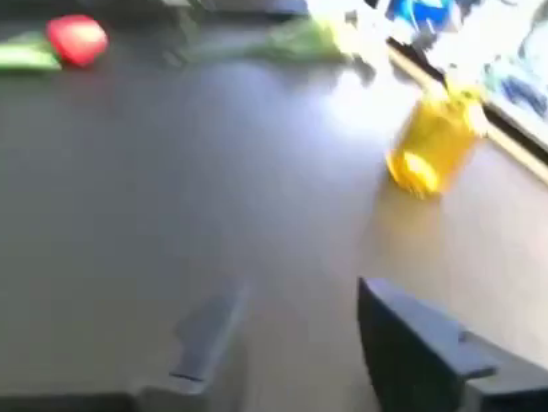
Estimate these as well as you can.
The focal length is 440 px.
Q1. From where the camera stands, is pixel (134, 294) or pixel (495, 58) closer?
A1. Pixel (134, 294)

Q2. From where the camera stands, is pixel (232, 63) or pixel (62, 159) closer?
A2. Pixel (62, 159)

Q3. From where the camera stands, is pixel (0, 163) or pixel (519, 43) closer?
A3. Pixel (0, 163)

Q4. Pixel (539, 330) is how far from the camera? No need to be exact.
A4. About 325 mm

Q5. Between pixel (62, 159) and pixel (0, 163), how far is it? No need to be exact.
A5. About 41 mm

